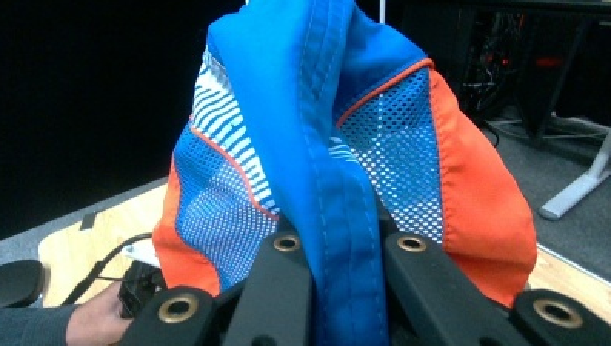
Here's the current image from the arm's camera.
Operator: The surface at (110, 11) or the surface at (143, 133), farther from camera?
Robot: The surface at (143, 133)
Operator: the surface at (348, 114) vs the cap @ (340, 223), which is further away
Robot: The surface at (348, 114)
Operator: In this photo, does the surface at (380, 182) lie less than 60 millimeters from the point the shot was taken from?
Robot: Nope
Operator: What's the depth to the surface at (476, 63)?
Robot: 1759 millimeters
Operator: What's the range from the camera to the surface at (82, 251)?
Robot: 547 millimeters
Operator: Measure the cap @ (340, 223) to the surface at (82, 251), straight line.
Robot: 620 millimeters
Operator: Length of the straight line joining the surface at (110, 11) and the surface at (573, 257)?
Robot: 1799 millimeters
